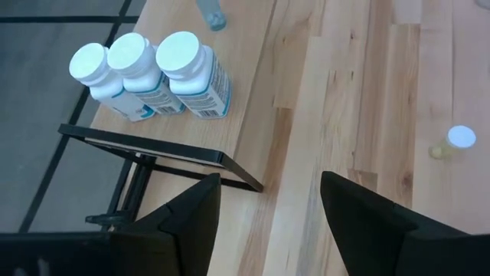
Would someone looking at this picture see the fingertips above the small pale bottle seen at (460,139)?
Nope.
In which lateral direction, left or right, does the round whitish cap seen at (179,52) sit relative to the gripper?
Left.
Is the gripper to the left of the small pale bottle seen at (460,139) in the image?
Yep.
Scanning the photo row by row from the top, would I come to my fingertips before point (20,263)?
Yep.
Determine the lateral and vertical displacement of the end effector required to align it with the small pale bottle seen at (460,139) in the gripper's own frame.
23.1 cm to the right, 3.8 cm down.
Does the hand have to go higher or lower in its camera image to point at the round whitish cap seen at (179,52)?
Up.
